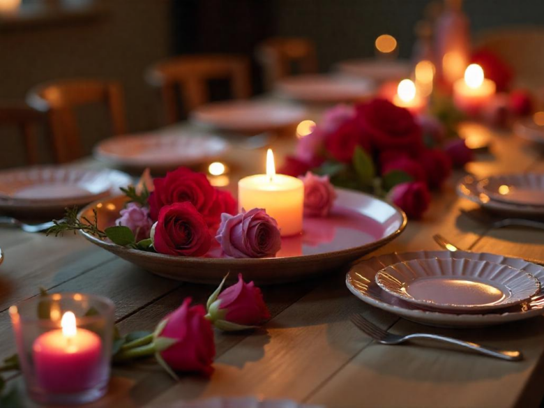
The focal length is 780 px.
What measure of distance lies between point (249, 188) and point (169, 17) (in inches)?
130

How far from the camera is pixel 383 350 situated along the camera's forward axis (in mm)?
900

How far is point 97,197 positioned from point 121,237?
17.4 inches

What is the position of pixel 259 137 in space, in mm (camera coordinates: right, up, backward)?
(-33, 182, -2135)

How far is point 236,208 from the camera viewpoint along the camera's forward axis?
1.25 metres

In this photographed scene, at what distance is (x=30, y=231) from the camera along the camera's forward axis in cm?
135

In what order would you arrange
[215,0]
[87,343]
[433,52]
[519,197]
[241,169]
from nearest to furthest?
[87,343] < [519,197] < [241,169] < [433,52] < [215,0]

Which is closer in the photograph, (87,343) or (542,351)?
(87,343)

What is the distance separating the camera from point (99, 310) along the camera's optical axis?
2.54ft

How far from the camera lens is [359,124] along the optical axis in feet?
5.02

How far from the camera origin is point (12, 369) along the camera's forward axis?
0.82m

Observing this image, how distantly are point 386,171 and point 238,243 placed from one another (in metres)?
0.54

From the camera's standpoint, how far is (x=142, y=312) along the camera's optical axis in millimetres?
1000

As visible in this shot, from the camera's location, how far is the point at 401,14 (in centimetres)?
425

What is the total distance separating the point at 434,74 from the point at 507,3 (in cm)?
161

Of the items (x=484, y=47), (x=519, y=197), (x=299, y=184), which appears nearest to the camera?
(x=299, y=184)

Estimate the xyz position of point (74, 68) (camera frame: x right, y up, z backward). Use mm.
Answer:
(-941, 646, -3741)

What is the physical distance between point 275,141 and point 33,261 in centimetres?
103

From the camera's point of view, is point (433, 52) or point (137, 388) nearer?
point (137, 388)

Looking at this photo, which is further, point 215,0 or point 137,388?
point 215,0

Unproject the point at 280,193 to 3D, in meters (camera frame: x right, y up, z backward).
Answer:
(0.01, 0.02, -1.15)

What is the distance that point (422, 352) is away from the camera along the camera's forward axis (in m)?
0.89

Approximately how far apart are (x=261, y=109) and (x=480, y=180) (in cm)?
100
